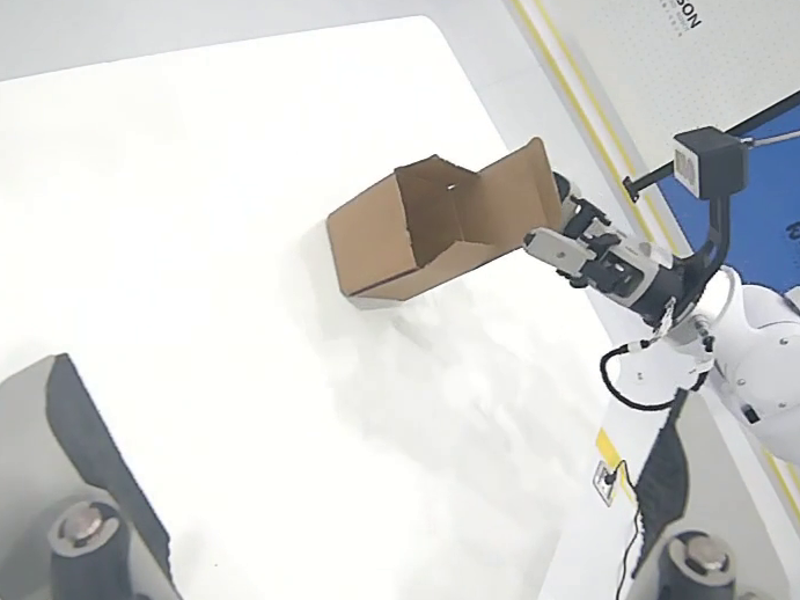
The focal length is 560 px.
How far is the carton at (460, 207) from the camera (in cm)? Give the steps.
Actual size ~ 19.3 cm
Opposite edges: (334, 265), (550, 166)
Size in pixels = sqrt((550 - 334)**2 + (265 - 166)**2) = 238 px
Depth = focal length * actual size / size in pixels = 560 * 19.3 / 238 = 45.4 cm
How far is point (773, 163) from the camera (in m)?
2.651
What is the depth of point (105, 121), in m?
0.368
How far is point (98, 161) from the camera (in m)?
0.357
